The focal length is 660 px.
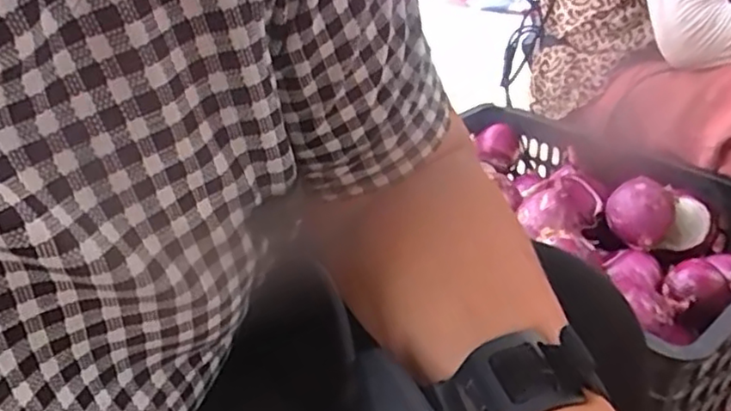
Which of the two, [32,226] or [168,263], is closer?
[32,226]

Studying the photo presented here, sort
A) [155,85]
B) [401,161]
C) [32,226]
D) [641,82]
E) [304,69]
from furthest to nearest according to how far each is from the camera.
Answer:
1. [641,82]
2. [401,161]
3. [304,69]
4. [155,85]
5. [32,226]

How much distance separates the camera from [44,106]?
202 mm

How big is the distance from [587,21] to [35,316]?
909 millimetres

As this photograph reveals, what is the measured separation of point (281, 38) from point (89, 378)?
6.01 inches

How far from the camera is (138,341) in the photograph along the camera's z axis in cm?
26.2

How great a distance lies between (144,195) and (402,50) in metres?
0.14

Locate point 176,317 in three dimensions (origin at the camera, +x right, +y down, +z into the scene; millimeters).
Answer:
(-75, 45, 263)

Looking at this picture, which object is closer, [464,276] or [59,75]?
[59,75]

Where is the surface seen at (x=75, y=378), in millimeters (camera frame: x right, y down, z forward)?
(-109, 65, 248)

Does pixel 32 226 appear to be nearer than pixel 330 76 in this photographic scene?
Yes

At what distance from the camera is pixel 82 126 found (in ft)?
0.69

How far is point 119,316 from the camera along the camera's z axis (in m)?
0.25

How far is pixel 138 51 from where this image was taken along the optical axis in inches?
8.40

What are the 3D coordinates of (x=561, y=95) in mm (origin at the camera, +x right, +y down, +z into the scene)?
(303, -171, 1020)

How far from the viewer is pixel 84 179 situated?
0.22 metres

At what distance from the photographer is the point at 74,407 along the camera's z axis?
24.6cm

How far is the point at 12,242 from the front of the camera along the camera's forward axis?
0.19 metres

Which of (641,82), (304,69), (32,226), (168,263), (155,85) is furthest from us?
(641,82)

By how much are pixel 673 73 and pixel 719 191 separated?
0.16 metres

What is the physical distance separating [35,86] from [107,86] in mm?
23

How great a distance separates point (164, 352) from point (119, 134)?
4.07 inches

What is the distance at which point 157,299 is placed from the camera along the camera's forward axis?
0.804 ft
